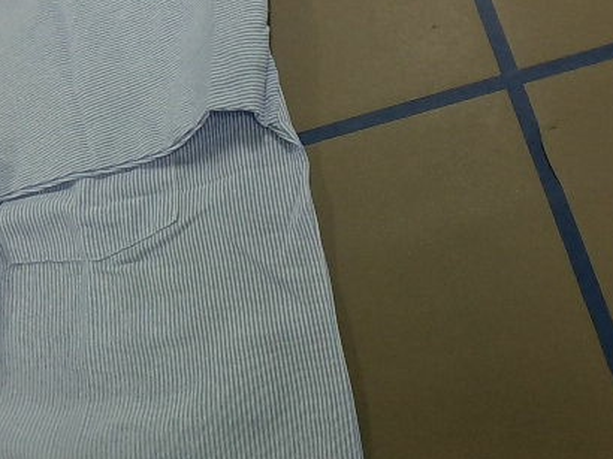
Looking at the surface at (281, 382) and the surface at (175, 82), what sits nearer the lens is the surface at (281, 382).
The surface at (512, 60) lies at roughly 42 cm from the camera.
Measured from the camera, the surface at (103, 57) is 48 cm away.
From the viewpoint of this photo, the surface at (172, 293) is 40 cm away.
